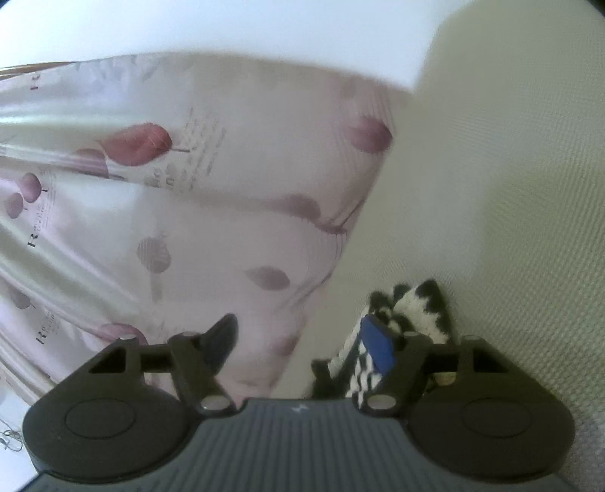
Q: Locate the white wall and estimate the distance from the camera (cm).
A: [226, 27], 32.2 cm
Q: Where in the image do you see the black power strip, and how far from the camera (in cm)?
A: can't see any black power strip
